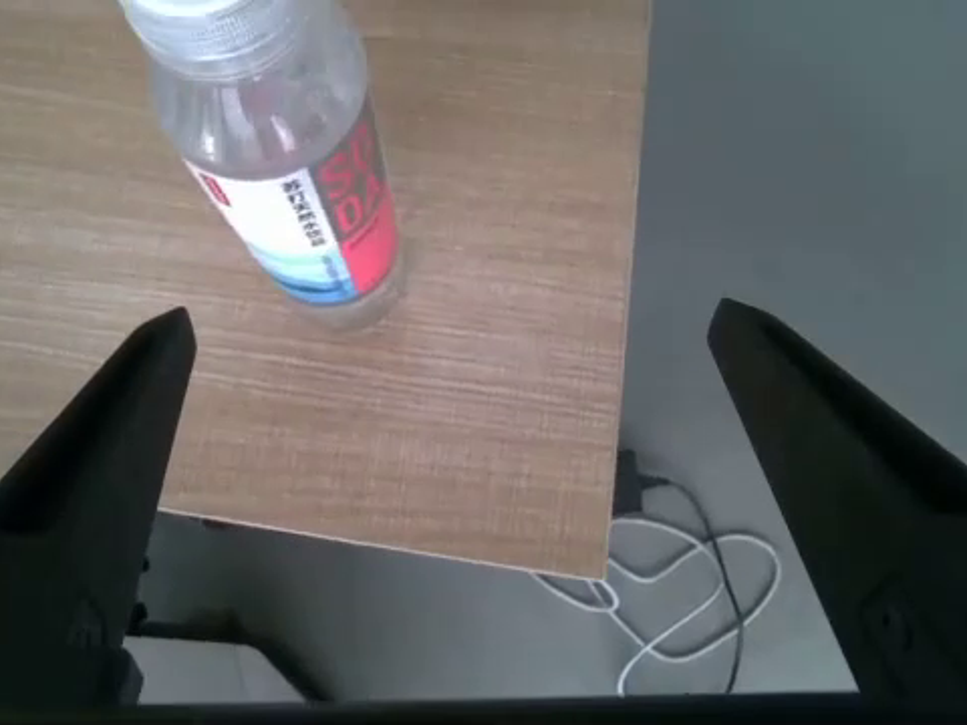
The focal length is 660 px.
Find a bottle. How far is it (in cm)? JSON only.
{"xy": [258, 61], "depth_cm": 15.1}
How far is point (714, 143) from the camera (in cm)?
113.1
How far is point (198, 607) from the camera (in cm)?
98.1
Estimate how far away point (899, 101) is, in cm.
113.1
